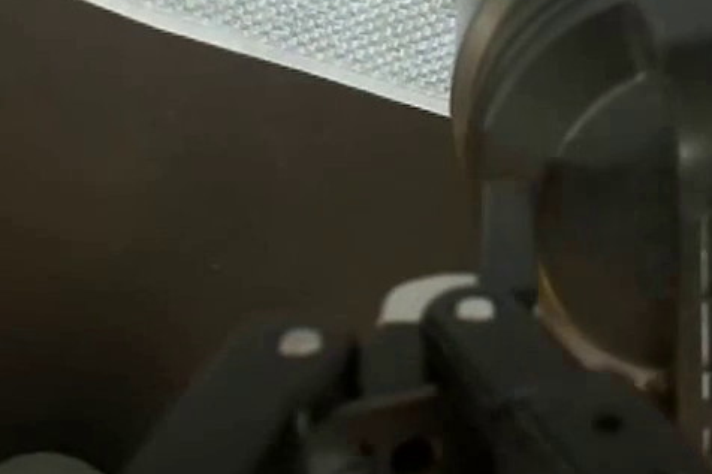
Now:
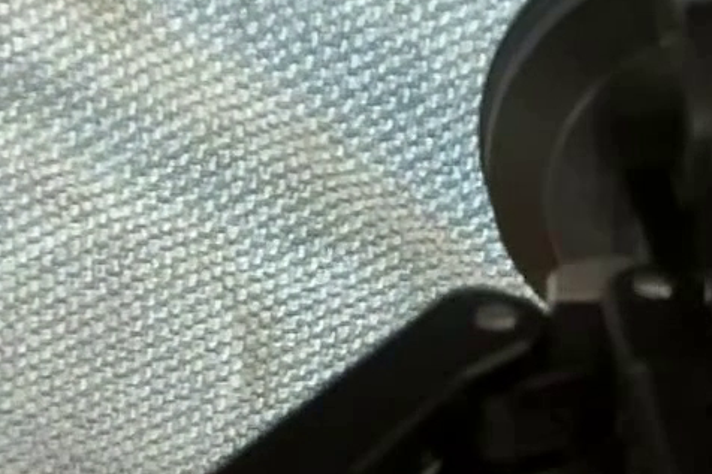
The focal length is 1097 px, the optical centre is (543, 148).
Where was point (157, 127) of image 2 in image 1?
out of view
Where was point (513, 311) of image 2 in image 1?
on the gripper
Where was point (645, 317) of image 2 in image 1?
on the gripper
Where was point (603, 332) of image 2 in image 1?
on the gripper
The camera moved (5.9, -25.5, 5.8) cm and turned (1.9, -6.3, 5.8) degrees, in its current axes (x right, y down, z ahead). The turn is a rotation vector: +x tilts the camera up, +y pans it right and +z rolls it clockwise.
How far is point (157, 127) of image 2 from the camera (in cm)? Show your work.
Match in image 1: out of view, so can't triangulate
Depth by eye: about 28.7 cm
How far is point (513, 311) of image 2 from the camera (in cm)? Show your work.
Match in image 1: it moves with the camera, so can't triangulate
Depth by eye: about 12.1 cm
